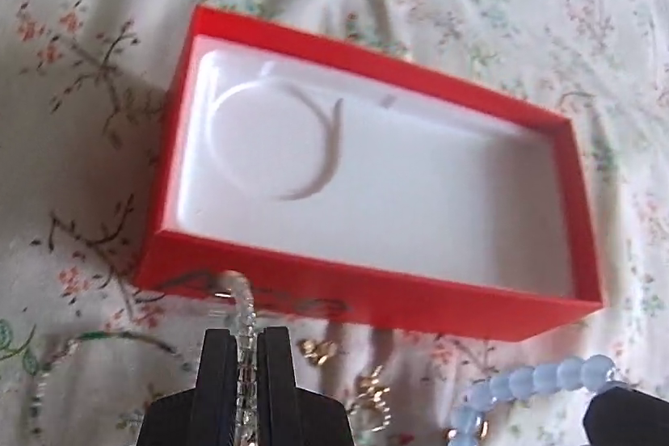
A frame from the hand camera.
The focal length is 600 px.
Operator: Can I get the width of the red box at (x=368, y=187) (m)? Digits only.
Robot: 0.106
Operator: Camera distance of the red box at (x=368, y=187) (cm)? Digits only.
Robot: 22.5
